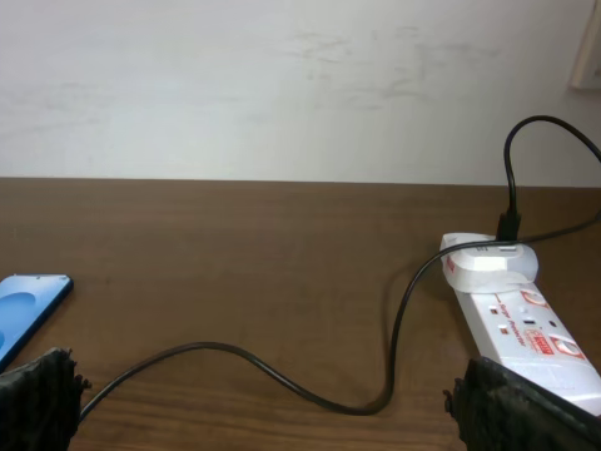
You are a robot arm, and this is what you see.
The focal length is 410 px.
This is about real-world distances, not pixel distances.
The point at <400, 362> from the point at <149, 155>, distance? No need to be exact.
Best guess: 48cm.

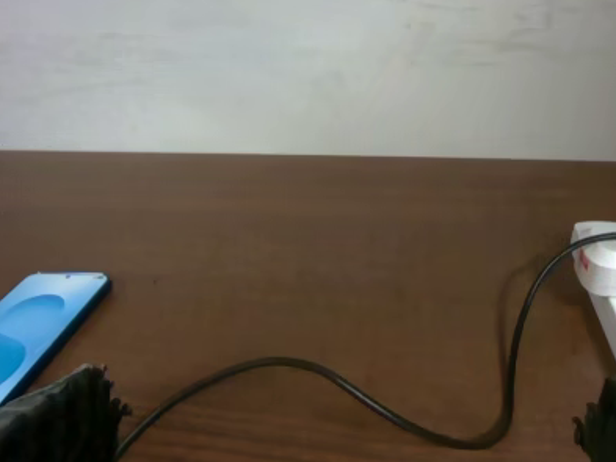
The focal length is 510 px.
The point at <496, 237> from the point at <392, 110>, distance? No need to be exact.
Best guess: 22cm.

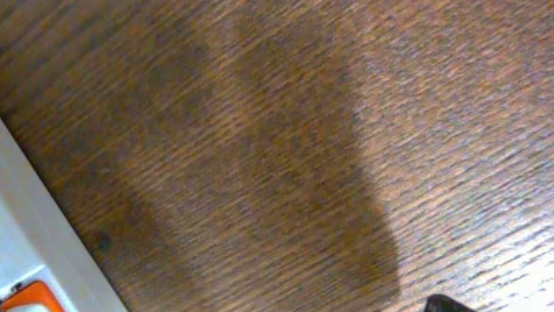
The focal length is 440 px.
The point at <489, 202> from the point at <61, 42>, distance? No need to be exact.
Best guess: 11cm.

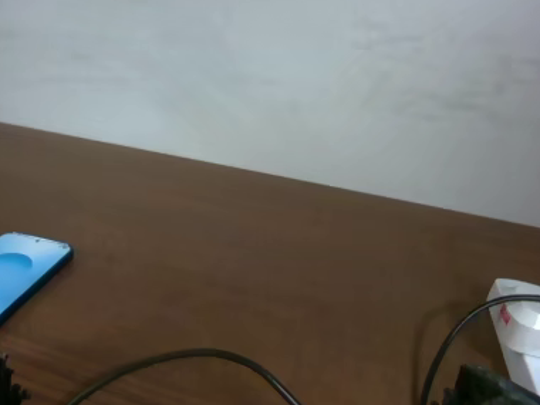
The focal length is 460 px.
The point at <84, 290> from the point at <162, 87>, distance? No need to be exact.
Best guess: 34cm.

